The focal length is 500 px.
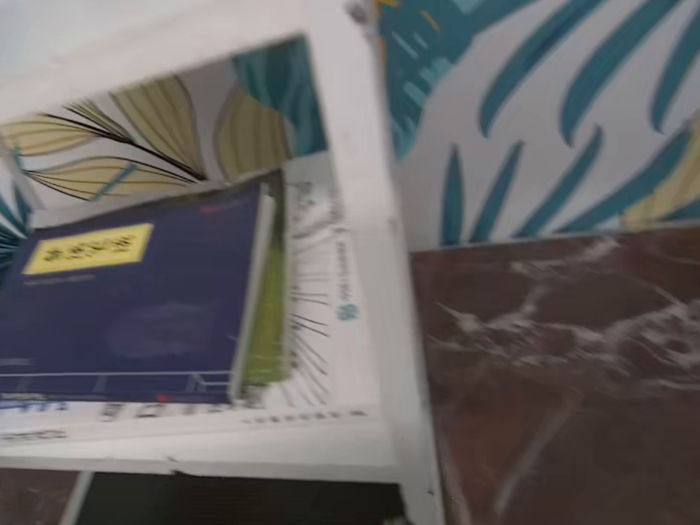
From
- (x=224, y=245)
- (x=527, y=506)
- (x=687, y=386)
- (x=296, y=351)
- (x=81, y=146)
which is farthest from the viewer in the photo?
(x=81, y=146)

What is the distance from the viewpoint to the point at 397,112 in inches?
20.09

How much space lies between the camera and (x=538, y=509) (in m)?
0.375

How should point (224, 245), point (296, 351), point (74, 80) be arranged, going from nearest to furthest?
point (74, 80)
point (296, 351)
point (224, 245)

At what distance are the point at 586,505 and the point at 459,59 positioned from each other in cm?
33.2

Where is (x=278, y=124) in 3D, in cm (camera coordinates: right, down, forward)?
(-7.6, -13.4, 51.6)

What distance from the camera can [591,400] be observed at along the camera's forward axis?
1.407 ft

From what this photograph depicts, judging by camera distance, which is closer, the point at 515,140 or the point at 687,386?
the point at 687,386

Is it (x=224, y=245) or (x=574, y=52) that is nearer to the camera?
(x=224, y=245)

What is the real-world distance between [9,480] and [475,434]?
0.425 meters

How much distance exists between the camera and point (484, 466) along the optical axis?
39.8 centimetres

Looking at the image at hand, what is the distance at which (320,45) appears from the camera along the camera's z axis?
4.11 inches

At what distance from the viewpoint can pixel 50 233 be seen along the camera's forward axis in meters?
0.319

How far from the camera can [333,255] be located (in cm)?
28.6

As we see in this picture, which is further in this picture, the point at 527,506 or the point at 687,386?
the point at 687,386

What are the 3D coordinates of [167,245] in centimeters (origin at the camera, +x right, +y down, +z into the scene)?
(-10.9, -1.0, 28.3)

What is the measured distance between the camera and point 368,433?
22.3cm

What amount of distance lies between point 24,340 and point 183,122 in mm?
320

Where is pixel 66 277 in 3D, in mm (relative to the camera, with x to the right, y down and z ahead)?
(-178, 9, 281)

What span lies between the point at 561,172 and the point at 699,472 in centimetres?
26.0

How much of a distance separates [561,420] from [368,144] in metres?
0.356

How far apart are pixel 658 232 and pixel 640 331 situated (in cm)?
11.6

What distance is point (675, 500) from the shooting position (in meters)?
0.375
